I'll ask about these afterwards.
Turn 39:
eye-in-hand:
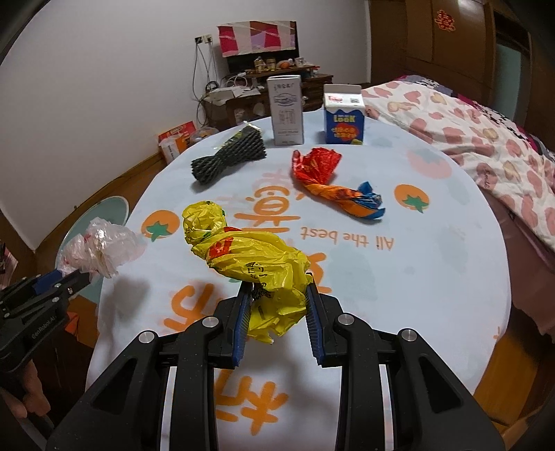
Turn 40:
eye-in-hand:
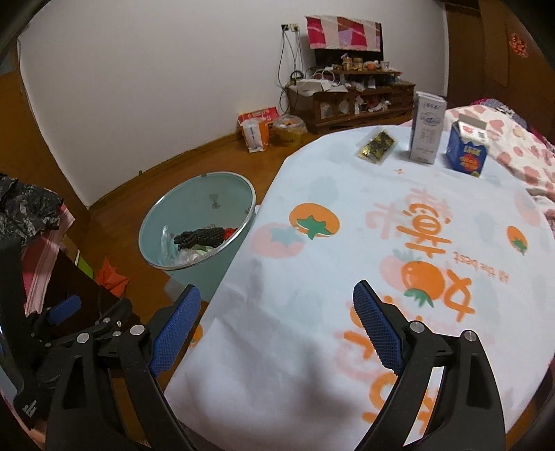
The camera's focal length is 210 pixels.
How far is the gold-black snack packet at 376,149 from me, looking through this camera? Estimated at 33.4cm.
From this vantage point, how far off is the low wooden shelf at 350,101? 162.3cm, roughly.
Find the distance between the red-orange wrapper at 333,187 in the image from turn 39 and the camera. Around 25.0cm.
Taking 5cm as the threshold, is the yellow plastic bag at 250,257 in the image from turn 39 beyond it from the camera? yep
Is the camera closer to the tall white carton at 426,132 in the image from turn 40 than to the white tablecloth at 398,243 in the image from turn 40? nope
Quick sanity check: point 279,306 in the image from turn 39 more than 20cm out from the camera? nope
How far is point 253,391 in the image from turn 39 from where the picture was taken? The camera is 12.2cm from point 253,391 in the image from turn 39.
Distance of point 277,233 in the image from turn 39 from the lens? Looks like 23.9cm.
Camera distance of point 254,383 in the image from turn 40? About 15.6cm.
